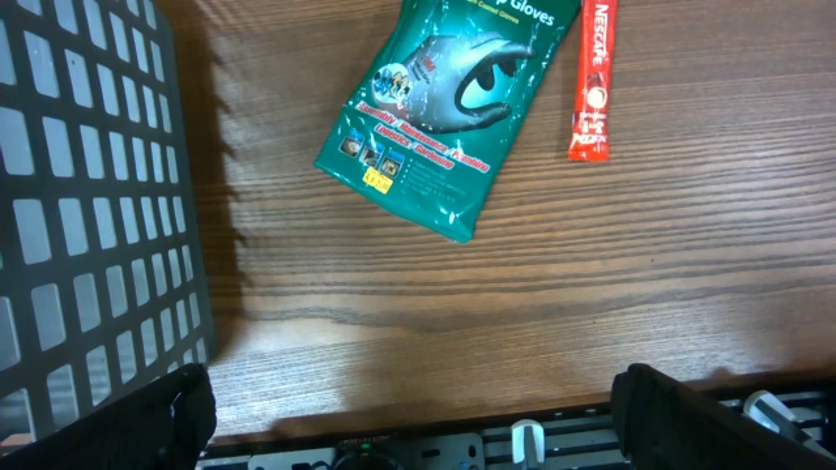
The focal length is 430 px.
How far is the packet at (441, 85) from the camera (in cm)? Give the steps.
Physical size ≈ 12.4 cm
Edge pixels: (378, 56), (521, 123)
Apparent size = sqrt((521 - 378)^2 + (123 - 56)^2) = 158 px
Distance = focal length * physical size / apparent size = 430 * 12.4 / 158 = 33.7 cm
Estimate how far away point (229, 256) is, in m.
0.36
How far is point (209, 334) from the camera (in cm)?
34.2
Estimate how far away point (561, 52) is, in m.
0.35
